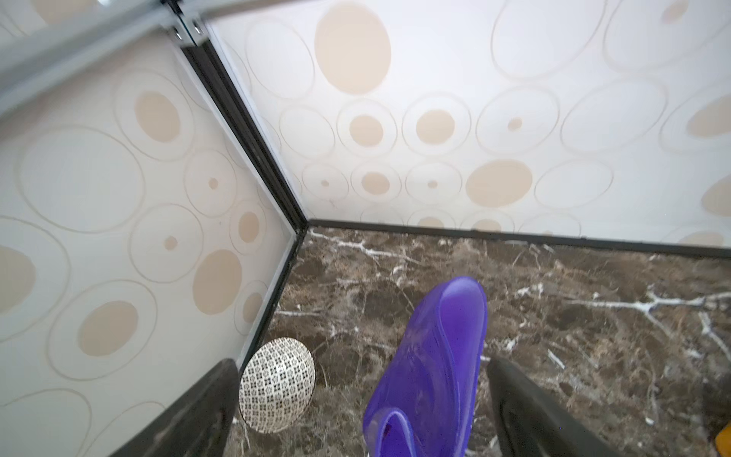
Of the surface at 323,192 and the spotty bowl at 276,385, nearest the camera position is the spotty bowl at 276,385.
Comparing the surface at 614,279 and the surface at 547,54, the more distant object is the surface at 614,279.
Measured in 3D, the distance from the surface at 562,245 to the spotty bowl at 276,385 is 53 cm.
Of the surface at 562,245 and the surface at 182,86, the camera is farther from the surface at 562,245.
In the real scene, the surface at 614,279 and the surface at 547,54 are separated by 35 cm, point to point.
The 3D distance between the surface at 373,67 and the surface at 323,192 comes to 28 cm.
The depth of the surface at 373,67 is 35 cm.
